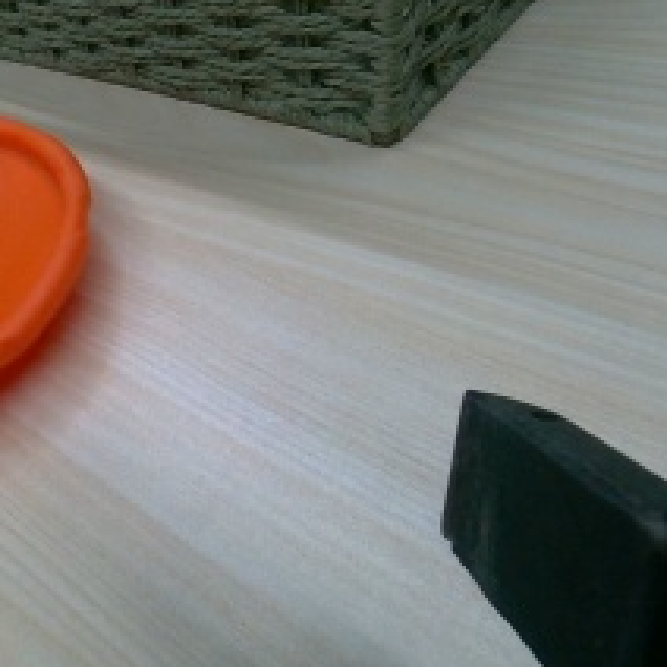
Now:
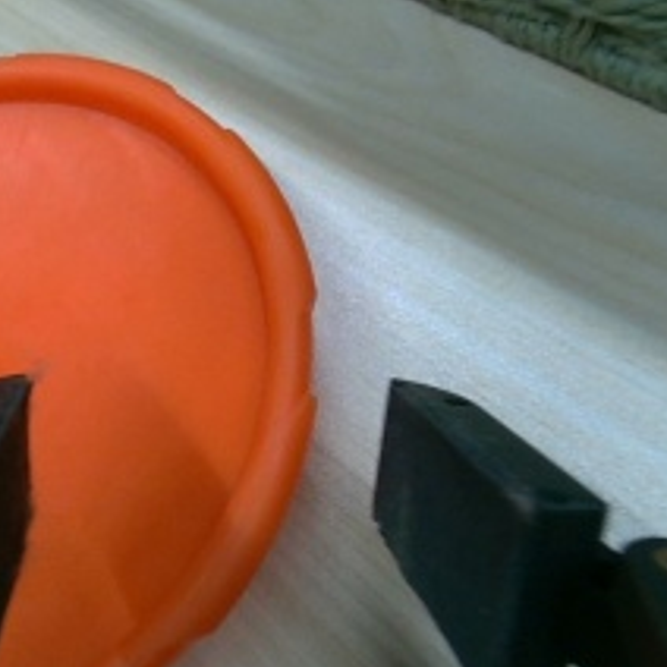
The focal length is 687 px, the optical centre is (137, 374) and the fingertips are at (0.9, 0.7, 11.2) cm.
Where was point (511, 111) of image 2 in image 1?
[214, 134]
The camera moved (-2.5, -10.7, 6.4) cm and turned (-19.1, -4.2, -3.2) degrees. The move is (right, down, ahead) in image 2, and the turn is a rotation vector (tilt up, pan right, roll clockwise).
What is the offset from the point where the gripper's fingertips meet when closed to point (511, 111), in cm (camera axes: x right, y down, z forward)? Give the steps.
In image 1: (214, 134)
Lens distortion: small
Corrected for the turn = (214, 134) rotated by (19.1, 4.2, 3.2) degrees = (311, -168)
Parallax in y = -168 - 111 = -279 px
Pixels from centre = -168 - 374 = -542 px
Depth = (focal length × move down - pixels from centre × move ahead) / parallax = (687 × (-10.7) - (-542) × 6.4) / (-279) = (-7350.9 - (-3468.8)) / (-279) = -3882.1 / (-279) = 13.9 cm
Right of the camera = (x - centre x) × depth / focal length = (511 - 137) × 13.9 / 687 = 7.6 cm
Down from the camera = (y - centre y) × depth / focal length = (111 - 374) × 13.9 / 687 = -5.3 cm
Offset = (right, down, depth) - fingertips = (7.6, -5.3, 13.9) - (0.9, 0.7, 11.2) = (6.7, -6.0, 2.7) cm
Between the fingers? no
